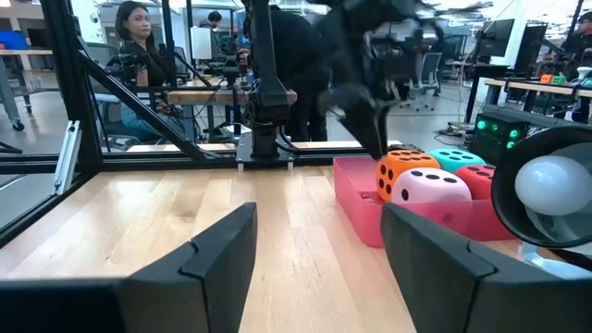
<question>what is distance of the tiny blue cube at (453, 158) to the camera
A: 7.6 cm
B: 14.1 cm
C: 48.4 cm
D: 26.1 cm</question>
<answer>C</answer>
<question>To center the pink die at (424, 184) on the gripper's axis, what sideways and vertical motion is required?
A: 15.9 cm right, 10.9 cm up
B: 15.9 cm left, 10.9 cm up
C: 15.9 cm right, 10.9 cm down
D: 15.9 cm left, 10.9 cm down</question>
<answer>C</answer>
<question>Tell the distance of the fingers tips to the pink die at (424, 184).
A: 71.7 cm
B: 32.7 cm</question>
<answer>B</answer>
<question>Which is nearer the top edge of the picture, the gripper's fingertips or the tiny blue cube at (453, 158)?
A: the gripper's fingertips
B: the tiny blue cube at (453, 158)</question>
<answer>B</answer>
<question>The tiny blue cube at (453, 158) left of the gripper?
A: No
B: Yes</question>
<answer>A</answer>
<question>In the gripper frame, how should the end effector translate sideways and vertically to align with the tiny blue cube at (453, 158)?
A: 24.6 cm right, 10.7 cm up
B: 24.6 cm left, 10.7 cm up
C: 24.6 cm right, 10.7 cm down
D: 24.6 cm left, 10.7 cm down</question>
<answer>C</answer>
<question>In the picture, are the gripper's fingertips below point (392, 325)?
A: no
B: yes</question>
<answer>A</answer>
